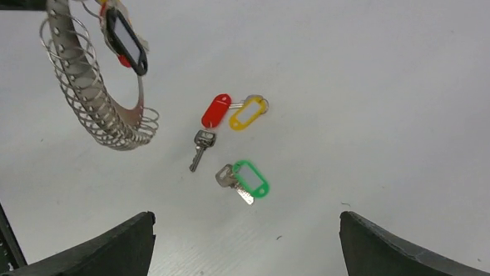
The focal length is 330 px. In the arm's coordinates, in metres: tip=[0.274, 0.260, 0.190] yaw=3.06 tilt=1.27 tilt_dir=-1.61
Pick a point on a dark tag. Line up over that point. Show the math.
Dark tag: at (125, 42)
Going straight down, the gripper lands at: (272, 266)
Error right in the picture ~ -0.077 m
Error up in the picture ~ 0.114 m
Picture right, in the arm's axes = (cos(yaw), sin(yaw)) = (cos(3.06), sin(3.06)) = (-0.997, 0.082)
Picture up, in the arm's axes = (-sin(yaw), cos(yaw)) = (-0.082, -0.997)
Move = error right * picture right + error up * picture up = -0.077 * (-0.997, 0.082) + 0.114 * (-0.082, -0.997) = (0.067, -0.120) m
Target = tip + move = (0.274, 0.260) + (0.067, -0.120) = (0.341, 0.140) m
Length of the move = sqrt(0.067**2 + (-0.120)**2) = 0.137 m
Already lined up (within 0.02 m)? 0.137 >= 0.02, so no
